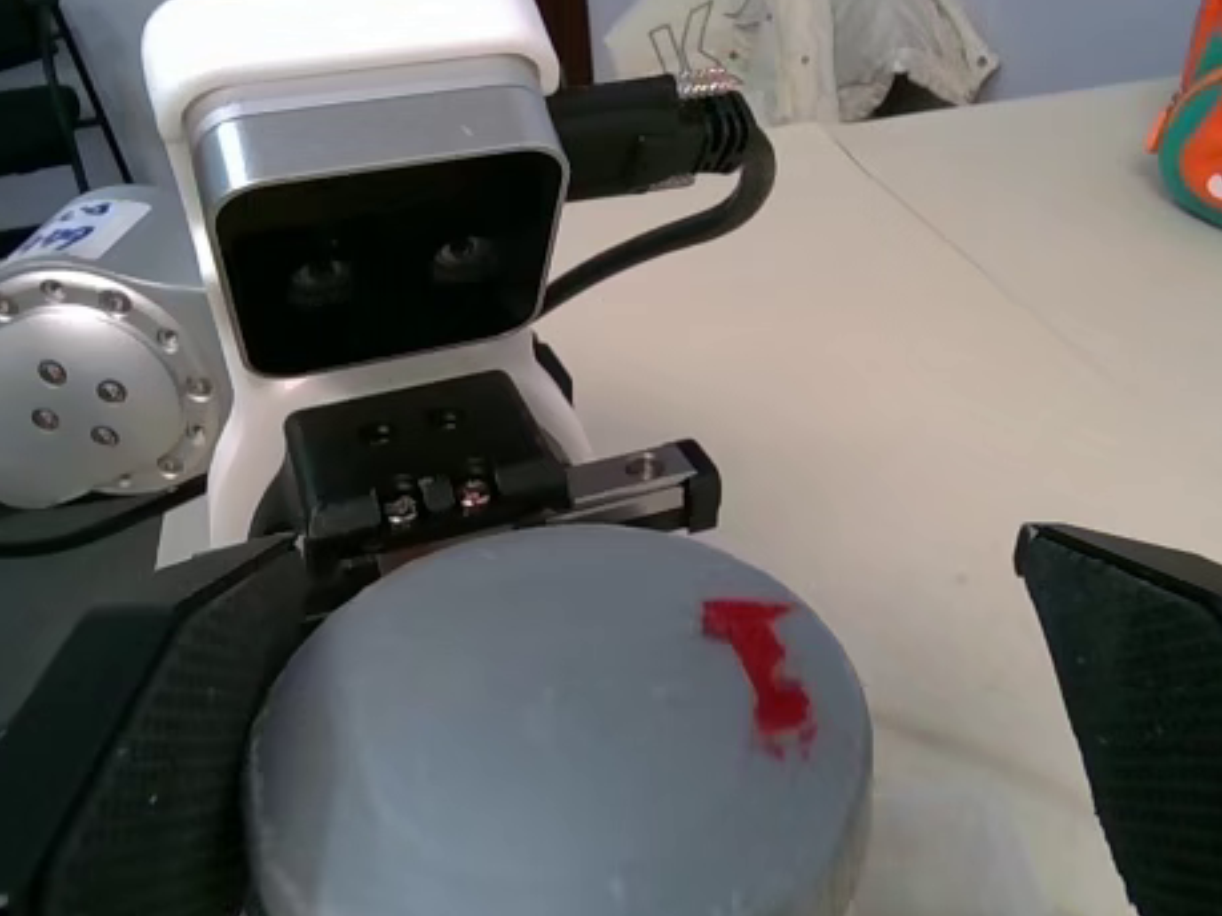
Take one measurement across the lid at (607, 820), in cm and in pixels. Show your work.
Real size ≈ 4.5 cm
Edges: (248, 820), (869, 820)
Size in pixels = 869 − 248 = 621 px
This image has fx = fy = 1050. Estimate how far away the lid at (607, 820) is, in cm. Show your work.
Depth = focal length × real size ÷ size in pixels = 1050 × 4.5 ÷ 621 = 7.6 cm
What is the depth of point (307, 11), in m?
0.116
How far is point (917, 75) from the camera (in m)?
1.130
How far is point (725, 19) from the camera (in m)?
1.346
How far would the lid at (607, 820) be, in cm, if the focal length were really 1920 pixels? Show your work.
Depth = focal length × real size ÷ size in pixels = 1920 × 4.5 ÷ 621 = 13.9 cm
